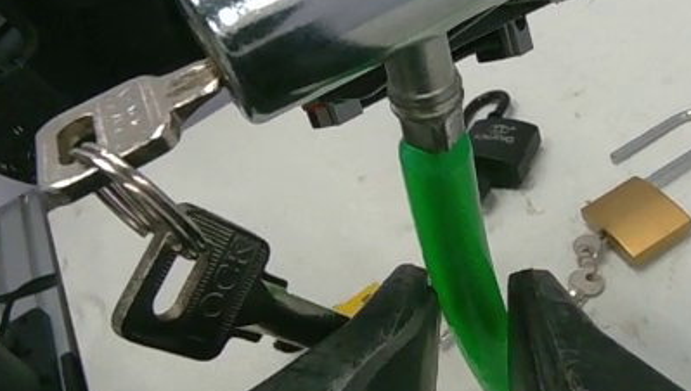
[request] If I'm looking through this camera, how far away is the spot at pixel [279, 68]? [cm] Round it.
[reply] Approx. 9 cm
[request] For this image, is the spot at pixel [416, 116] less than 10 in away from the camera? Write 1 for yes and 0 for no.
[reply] 1
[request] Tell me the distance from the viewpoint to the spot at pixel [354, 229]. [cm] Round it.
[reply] Approx. 57 cm
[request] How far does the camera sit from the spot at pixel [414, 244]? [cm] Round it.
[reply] Approx. 53 cm
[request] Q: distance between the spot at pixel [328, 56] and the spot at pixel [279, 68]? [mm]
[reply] Approx. 6 mm
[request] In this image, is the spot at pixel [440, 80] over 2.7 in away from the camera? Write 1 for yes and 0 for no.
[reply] 1
